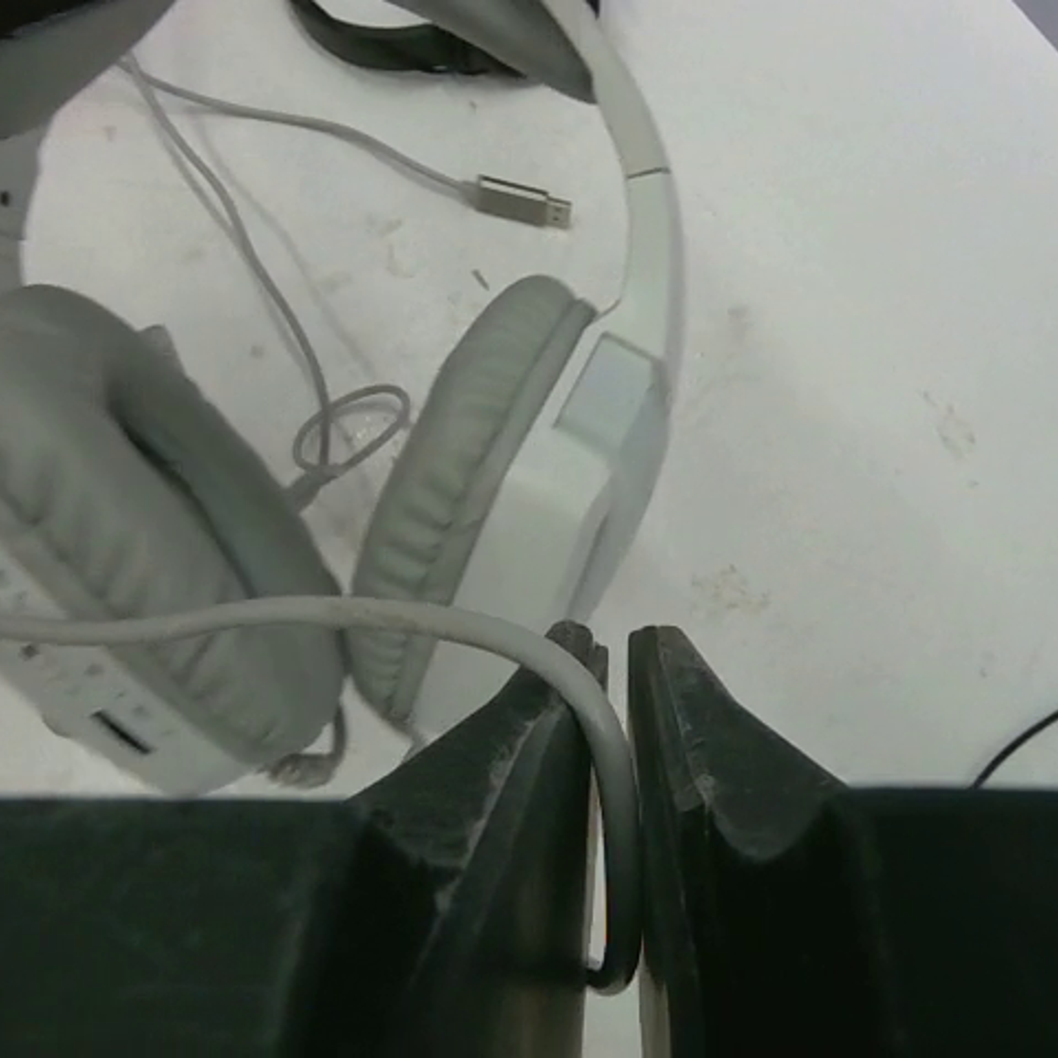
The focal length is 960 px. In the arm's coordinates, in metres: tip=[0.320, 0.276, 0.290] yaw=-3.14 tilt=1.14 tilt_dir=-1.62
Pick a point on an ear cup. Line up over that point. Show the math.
Ear cup: pixel (492, 386)
Going straight down, the gripper lands at: (550, 737)
Error right in the image ≈ -0.022 m
Error up in the image ≈ 0.061 m
Image right, in the arm's axes = (cos(yaw), sin(yaw)) = (cos(-3.14), sin(-3.14)) = (-1.000, -0.002)
Image up, in the arm's axes = (-sin(yaw), cos(yaw)) = (0.002, -1.000)
Move = error right × image right + error up × image up = -0.022 × (-1.000, -0.002) + 0.061 × (0.002, -1.000) = (0.022, -0.061) m
Goal = tip + move = (0.320, 0.276) + (0.022, -0.061) = (0.342, 0.215) m
Distance to move = √(0.022² + (-0.061)²) = 0.065 m
Already lined up (within 0.02 m)? 0.065 ≥ 0.02, so no
